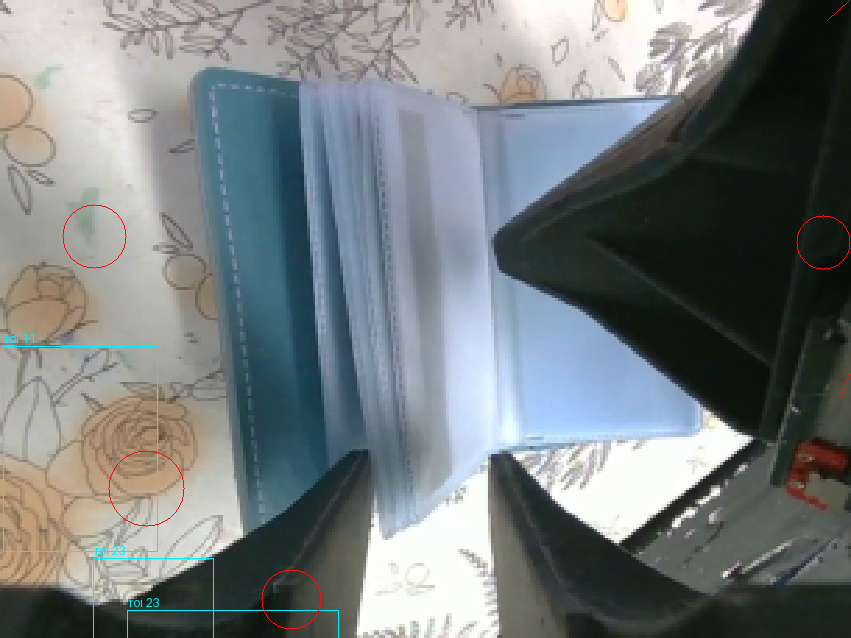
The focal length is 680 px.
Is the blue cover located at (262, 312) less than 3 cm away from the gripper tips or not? nope
